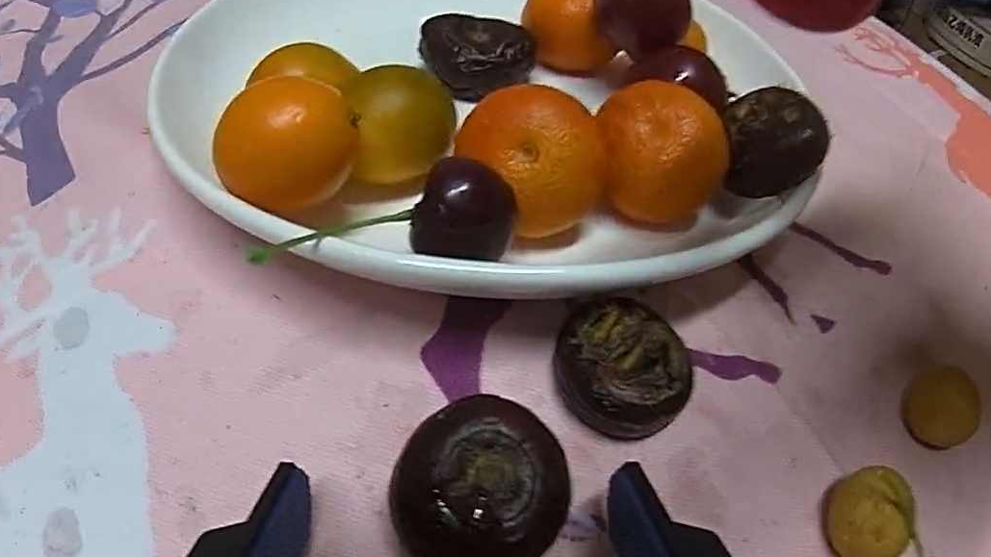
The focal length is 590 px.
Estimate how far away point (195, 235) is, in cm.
17.9
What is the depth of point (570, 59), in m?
0.23
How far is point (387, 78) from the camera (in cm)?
16.5
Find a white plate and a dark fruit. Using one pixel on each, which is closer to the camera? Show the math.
White plate: at (360, 1), depth ≈ 25.9 cm
Dark fruit: at (478, 483), depth ≈ 11.0 cm
Comparison: 11.0 < 25.9
Closer: dark fruit
